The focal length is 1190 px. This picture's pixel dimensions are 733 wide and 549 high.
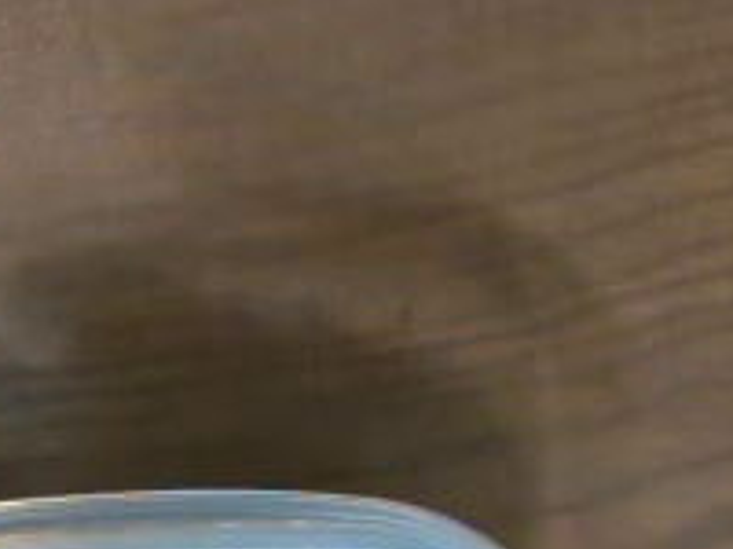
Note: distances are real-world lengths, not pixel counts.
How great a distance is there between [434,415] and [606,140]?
2.75 inches

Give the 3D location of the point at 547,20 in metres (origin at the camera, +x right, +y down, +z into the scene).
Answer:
(0.037, -0.054, 0.266)

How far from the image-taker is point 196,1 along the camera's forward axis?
256 millimetres

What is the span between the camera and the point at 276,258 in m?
0.262

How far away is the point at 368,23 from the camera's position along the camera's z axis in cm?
26.1

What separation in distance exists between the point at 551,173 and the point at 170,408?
0.320 ft

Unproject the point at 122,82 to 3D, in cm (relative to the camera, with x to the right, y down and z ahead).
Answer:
(-5.3, -4.2, 25.5)

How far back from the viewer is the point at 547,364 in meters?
0.271

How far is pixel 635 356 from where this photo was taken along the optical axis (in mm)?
274

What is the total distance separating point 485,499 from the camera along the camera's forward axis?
272mm

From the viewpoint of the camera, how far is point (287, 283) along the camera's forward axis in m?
0.263

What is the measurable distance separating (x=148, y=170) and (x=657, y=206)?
111 millimetres

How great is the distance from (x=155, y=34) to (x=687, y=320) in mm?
131

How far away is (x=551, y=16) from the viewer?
10.48 inches

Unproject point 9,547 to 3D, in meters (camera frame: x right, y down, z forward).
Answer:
(-0.060, 0.046, 0.191)

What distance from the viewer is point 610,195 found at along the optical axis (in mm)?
271

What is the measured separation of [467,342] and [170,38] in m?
0.093

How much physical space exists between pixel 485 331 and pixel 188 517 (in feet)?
0.312
